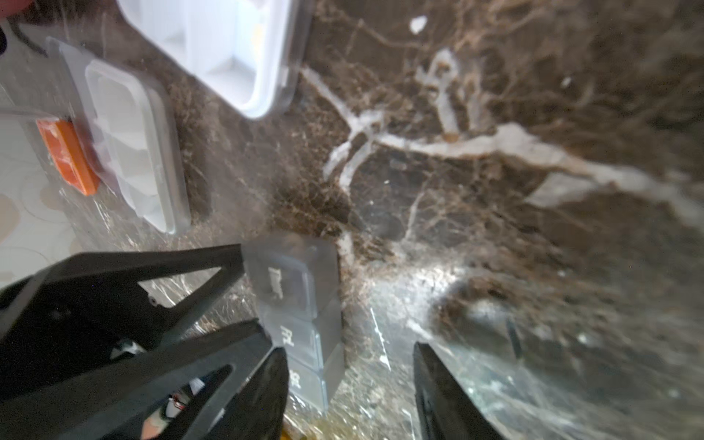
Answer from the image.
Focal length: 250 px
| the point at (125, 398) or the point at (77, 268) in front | point at (125, 398) |
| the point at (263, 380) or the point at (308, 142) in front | point at (263, 380) |
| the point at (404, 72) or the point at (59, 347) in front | point at (404, 72) |
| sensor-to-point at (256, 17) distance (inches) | 3.4 |
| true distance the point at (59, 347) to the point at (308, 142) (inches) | 5.1 |
